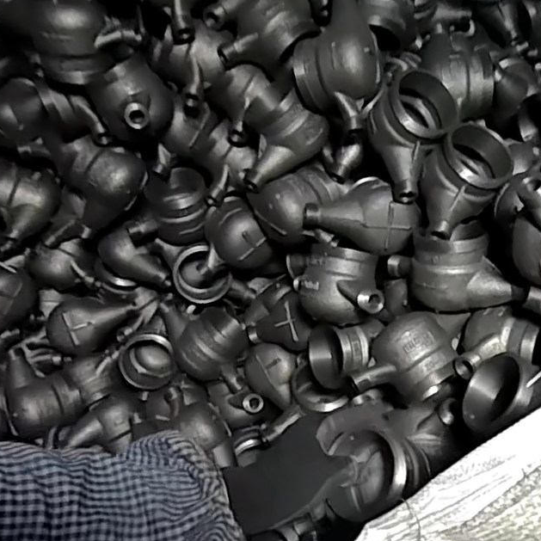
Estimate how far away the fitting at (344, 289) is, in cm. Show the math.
Edges: (293, 284), (376, 284)
Physical span ≈ 9.2 cm
Span in the image = 376 - 293 = 83 px
Focal length ≈ 540 px
Distance from the camera = focal length * physical span / span in the image = 540 * 9.2 / 83 = 59.9 cm
